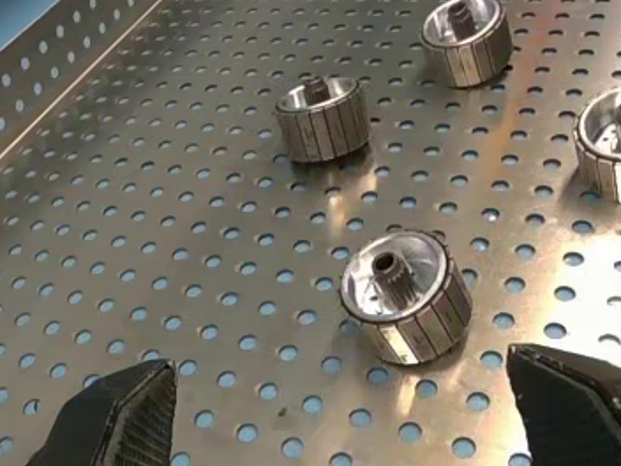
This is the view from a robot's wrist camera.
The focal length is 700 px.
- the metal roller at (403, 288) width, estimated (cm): 3.7
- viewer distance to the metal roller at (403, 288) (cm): 23.0
